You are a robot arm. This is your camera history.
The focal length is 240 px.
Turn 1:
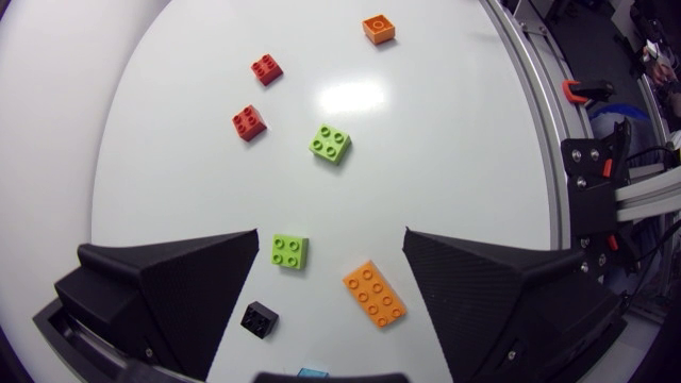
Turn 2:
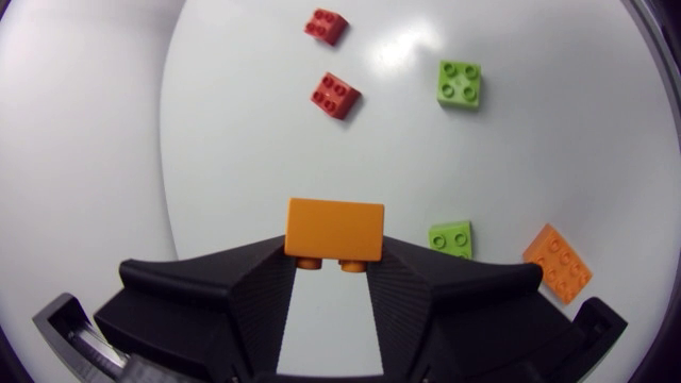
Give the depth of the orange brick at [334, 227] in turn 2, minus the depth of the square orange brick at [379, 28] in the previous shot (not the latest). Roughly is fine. -19 centimeters
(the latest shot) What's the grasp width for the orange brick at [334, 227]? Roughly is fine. 2 centimeters
